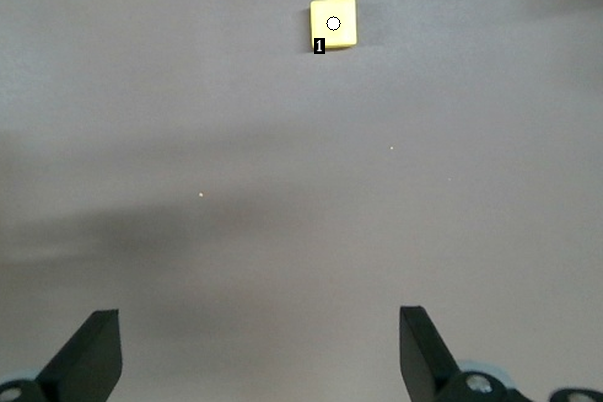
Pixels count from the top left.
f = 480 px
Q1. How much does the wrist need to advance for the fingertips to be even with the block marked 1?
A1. about 370mm

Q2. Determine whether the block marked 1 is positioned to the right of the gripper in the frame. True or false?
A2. true

